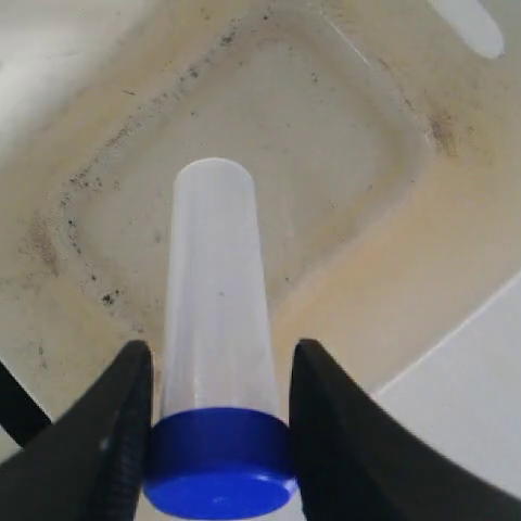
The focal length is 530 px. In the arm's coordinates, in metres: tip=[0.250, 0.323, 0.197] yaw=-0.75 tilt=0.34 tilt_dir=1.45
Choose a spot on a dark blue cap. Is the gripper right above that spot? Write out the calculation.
Dark blue cap: at (218, 460)
Where the gripper would land: (221, 379)
Offset right in the image ≈ 0.003 m
Offset up in the image ≈ -0.009 m
Image right, in the arm's axes = (cos(yaw), sin(yaw)) = (cos(-0.75), sin(-0.75)) = (0.732, -0.682)
Image up, in the arm's axes = (-sin(yaw), cos(yaw)) = (0.682, 0.732)
Move = offset right * image right + offset up * image up = 0.003 * (0.732, -0.682) + (-0.009) * (0.682, 0.732) = (-0.004, -0.009) m
Target = tip + move = (0.250, 0.323) + (-0.004, -0.009) = (0.246, 0.314) m
Distance to move = sqrt((-0.004)^2 + (-0.009)^2) = 0.010 m
Lined up (within 0.02 m)? 0.010 < 0.02, so yes
